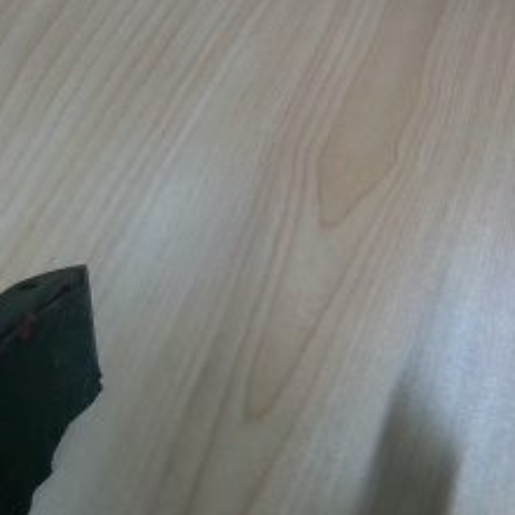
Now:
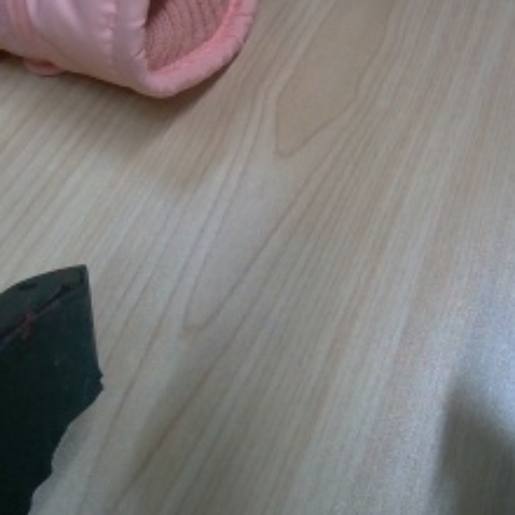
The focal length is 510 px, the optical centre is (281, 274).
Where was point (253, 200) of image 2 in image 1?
[303, 275]
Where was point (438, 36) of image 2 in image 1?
[472, 91]
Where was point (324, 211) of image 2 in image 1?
[372, 288]
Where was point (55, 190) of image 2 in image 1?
[101, 262]
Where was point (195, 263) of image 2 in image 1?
[251, 344]
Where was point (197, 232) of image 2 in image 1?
[250, 311]
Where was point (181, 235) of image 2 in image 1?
[234, 313]
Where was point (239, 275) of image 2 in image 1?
[295, 357]
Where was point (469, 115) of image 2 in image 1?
[505, 183]
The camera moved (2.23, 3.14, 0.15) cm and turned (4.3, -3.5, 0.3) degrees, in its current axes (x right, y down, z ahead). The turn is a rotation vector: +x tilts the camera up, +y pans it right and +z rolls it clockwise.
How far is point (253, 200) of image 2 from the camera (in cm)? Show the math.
Match in image 1: (303, 275)
Lens distortion: small
Without the rotation = (303, 275) rotated by (-4.3, 3.5, -0.3) degrees = (335, 313)
Parallax in y = 313 − 200 = 113 px
Pixels from centre = 313 − 274 = 39 px
Depth = (focal length × move down − pixels from centre × move ahead) ÷ parallax = (510 × 3.14 − 39 × 0.15) ÷ 113 = (1601.4 − 5.85) ÷ 113 = 1595.55 ÷ 113 = 14.1 cm
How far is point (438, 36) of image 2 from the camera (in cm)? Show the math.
Match in image 1: (472, 91)
Lens distortion: small
Without the rotation = (472, 91) rotated by (-4.3, 3.5, -0.3) degrees = (502, 128)
Parallax in y = 128 − 36 = 92 px
Pixels from centre = 128 − 274 = -146 px
Depth = (focal length × move down − pixels from centre × move ahead) ÷ parallax = (510 × 3.14 − (-146) × 0.15) ÷ 92 = (1601.4 − (-21.9)) ÷ 92 = 1623.3 ÷ 92 = 17.6 cm
